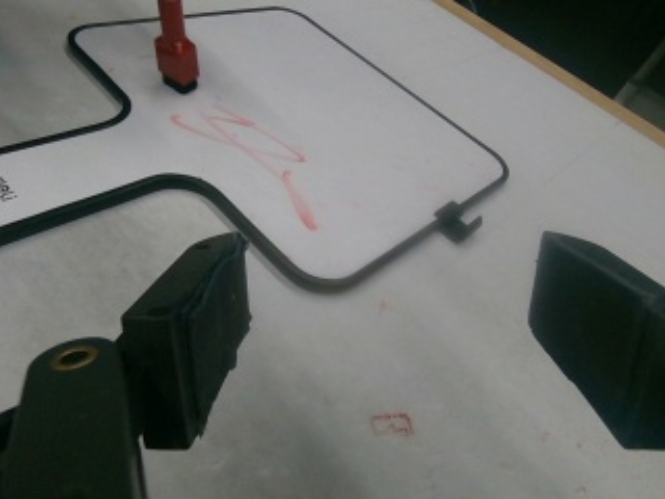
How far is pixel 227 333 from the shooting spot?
0.296ft

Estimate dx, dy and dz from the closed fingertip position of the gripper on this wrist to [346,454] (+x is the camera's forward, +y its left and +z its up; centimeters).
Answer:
(2.3, 1.0, -5.5)

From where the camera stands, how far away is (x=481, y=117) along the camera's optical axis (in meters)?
0.298

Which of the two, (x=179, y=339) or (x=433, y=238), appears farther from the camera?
(x=433, y=238)

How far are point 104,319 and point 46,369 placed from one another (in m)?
0.084

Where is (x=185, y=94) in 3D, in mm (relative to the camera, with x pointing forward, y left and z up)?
(226, 72, 76)

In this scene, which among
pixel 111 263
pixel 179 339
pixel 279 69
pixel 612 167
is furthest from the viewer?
pixel 612 167

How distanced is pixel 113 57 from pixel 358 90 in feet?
0.434

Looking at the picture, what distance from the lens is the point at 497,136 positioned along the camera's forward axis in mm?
287

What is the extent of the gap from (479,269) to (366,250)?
0.180ft

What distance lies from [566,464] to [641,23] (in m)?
1.630

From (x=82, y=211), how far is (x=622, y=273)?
6.59 inches

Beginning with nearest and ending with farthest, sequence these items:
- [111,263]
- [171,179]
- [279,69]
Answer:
[111,263] < [171,179] < [279,69]

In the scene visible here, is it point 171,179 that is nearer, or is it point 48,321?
point 48,321

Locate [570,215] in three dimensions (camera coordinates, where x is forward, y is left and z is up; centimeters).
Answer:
(24.8, -13.5, 1.9)

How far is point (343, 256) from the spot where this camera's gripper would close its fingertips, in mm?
70

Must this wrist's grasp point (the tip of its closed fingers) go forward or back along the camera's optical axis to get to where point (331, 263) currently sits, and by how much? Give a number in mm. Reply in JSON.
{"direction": "forward", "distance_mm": 65}

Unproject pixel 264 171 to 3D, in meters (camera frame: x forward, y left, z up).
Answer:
(0.202, 0.030, 0.035)

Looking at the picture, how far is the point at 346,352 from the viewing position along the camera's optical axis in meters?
0.157

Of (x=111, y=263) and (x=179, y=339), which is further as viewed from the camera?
(x=111, y=263)

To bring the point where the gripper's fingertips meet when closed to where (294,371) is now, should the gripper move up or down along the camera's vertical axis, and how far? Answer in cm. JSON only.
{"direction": "down", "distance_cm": 3.3}

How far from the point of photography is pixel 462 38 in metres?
0.385

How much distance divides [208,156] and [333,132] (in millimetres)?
68

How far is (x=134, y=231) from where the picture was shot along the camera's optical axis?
169 millimetres

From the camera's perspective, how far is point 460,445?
0.145 meters

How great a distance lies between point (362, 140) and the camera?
237mm

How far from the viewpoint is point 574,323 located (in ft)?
0.275
